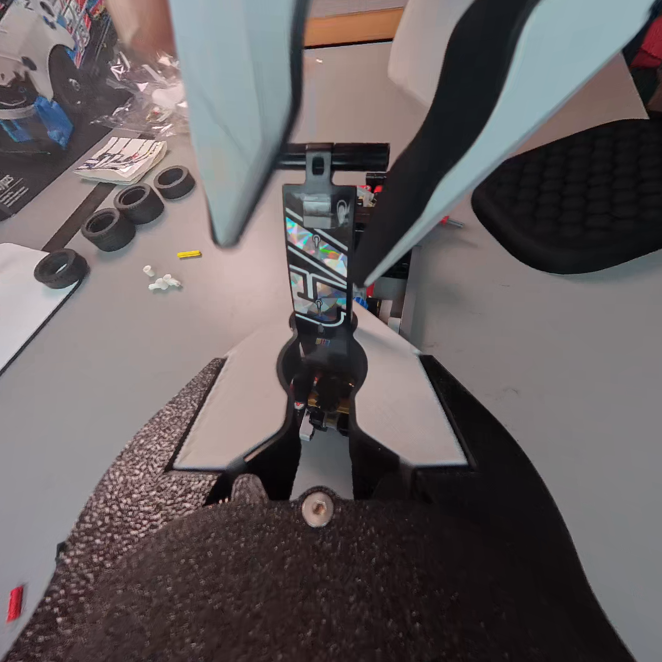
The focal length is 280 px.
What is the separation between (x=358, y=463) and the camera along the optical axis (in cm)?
7.8

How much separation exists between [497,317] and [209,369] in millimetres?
197

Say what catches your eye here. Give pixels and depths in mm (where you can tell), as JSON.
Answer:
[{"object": "long black panel", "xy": [319, 251], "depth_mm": 95}, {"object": "black mesh chair", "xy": [573, 200]}, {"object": "sticker sheet", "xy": [122, 157], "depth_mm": 365}, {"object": "black crossbar", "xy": [336, 154], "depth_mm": 80}]

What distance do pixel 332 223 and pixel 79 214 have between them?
0.409 meters

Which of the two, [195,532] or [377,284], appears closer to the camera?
[195,532]

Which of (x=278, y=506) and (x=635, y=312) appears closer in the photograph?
(x=278, y=506)

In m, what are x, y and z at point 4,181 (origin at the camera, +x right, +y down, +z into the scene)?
(-0.402, -0.184, 0.342)

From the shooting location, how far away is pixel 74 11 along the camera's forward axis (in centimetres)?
35.5

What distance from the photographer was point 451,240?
0.240m

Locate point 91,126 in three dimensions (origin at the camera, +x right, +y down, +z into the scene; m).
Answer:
(-0.348, -0.298, 0.405)

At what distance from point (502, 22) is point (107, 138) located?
57.8cm

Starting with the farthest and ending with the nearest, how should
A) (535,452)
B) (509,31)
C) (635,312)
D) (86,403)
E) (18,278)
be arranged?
1. (18,278)
2. (86,403)
3. (635,312)
4. (535,452)
5. (509,31)

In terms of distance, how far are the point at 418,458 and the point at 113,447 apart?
0.748 feet

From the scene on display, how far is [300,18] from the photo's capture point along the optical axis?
34mm

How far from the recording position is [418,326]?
0.681ft

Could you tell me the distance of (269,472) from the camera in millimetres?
70

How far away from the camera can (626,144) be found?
233mm

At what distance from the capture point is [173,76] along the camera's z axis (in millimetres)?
408
